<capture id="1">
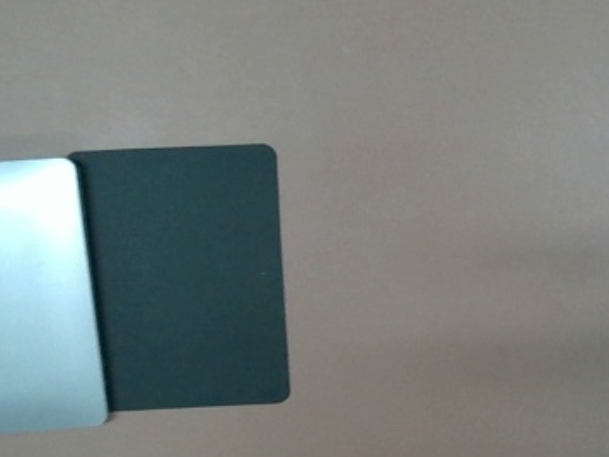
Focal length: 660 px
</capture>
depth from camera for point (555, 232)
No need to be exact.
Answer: Close to 52 centimetres.
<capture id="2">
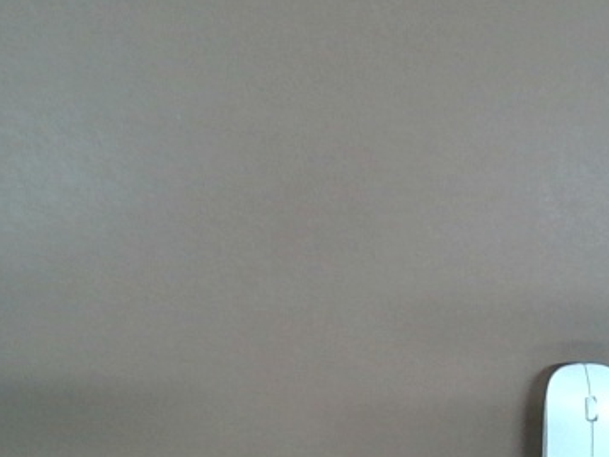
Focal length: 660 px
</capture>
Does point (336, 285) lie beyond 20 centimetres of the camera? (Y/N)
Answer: Y
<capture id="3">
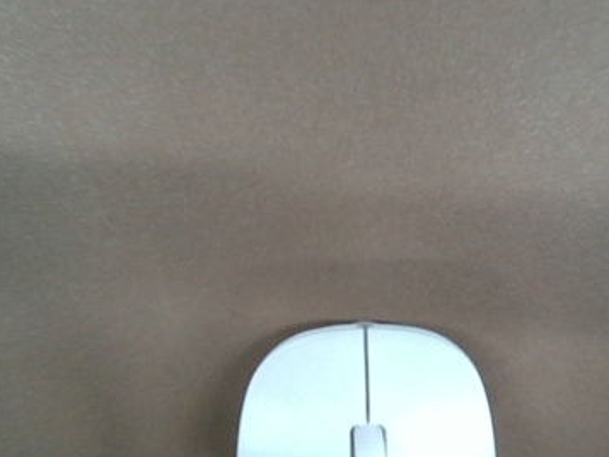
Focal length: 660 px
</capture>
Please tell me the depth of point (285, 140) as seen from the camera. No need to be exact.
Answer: Roughly 15 centimetres.
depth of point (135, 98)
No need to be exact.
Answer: About 15 centimetres from the camera.
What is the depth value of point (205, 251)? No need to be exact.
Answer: The depth is 15 centimetres.
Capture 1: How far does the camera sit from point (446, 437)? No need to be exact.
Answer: The camera is 53 centimetres from point (446, 437).
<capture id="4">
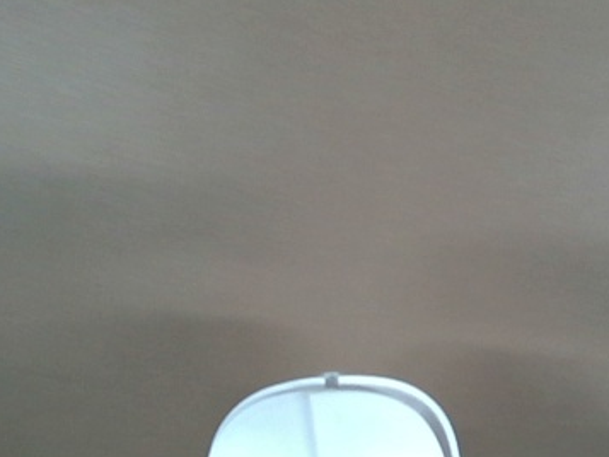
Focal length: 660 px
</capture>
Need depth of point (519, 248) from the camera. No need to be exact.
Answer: Depth: 22 centimetres.
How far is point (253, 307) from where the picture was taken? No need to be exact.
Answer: 23 centimetres.
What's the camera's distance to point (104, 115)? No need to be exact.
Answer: About 24 centimetres.
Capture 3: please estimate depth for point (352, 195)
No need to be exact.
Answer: Point (352, 195) sits about 15 centimetres away.
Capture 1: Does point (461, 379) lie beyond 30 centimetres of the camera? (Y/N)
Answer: Y
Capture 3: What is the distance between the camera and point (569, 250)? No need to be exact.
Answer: Estimated at 14 centimetres.
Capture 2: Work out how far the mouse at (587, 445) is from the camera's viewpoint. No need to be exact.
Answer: Maybe 38 centimetres.
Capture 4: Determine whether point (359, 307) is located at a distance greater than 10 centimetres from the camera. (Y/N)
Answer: Y
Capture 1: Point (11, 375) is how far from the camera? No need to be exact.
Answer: I'd estimate 54 centimetres.
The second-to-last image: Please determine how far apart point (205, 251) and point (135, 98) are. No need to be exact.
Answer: 4 centimetres or so.
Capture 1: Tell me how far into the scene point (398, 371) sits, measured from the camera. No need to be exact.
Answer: Maybe 53 centimetres.
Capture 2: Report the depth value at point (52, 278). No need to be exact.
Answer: The depth is 41 centimetres.
